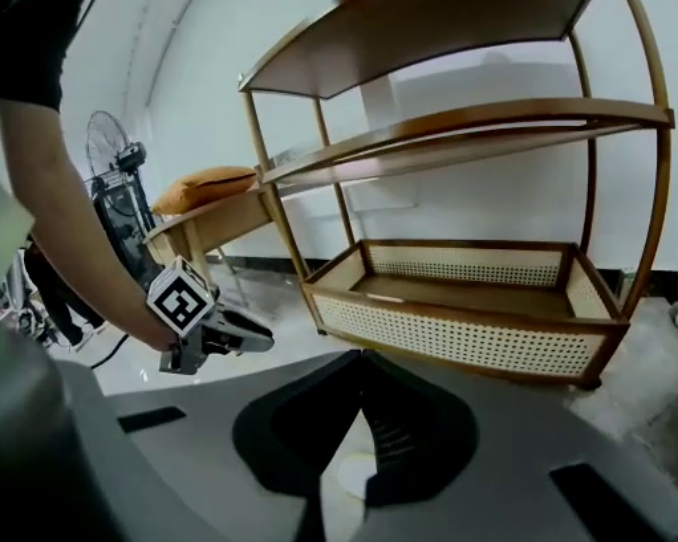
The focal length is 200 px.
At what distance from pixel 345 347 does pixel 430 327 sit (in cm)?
27.5

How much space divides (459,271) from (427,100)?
48.5 cm

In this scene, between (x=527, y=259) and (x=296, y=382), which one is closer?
(x=296, y=382)

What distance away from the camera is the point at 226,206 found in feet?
2.013

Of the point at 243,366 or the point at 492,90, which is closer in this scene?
the point at 492,90

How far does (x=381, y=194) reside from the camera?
1.878 ft

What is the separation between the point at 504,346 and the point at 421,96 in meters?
0.592

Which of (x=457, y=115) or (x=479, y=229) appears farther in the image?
(x=479, y=229)

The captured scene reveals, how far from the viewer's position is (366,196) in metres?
0.605

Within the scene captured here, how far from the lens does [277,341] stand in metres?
0.643

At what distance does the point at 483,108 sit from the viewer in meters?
0.133

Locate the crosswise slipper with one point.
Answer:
(353, 477)

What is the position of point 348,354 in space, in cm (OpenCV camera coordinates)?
(0.4, 4.4, 10.3)

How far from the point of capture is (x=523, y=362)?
0.241 m

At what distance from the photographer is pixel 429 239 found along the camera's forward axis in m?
0.573

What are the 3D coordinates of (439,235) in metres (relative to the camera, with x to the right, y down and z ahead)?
(0.299, -0.105, 0.546)

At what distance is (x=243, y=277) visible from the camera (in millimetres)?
1309

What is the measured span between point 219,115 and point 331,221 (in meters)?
1.194
